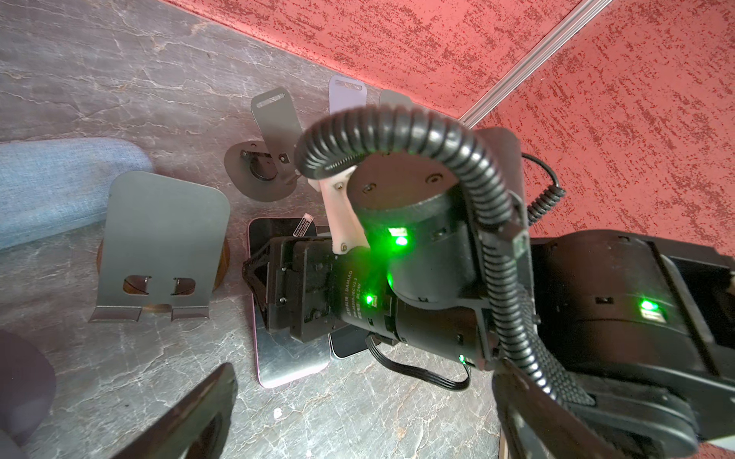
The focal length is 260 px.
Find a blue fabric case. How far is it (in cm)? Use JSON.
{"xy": [57, 176], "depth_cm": 18.9}
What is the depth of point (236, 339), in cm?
23.5
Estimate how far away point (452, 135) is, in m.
0.066
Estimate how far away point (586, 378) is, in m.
0.099
